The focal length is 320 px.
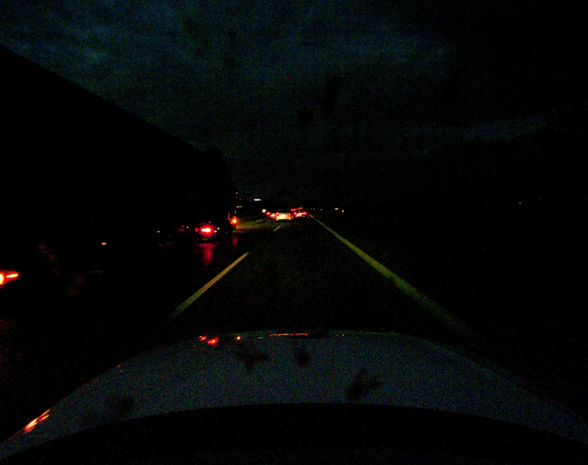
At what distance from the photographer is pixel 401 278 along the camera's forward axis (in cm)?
677

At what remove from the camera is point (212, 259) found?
32.5ft

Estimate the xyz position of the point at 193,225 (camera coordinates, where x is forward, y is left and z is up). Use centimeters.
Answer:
(1432, 438, 32)

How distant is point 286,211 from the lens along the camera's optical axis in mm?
35001

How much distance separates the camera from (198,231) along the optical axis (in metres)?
14.1

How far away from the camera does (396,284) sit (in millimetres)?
6303

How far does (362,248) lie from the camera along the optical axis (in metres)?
12.0

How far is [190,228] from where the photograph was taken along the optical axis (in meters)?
14.0

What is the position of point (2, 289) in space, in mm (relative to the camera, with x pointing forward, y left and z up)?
(4905, 4255, -815)

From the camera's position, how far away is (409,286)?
6.19 m

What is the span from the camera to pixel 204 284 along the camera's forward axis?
21.6 ft
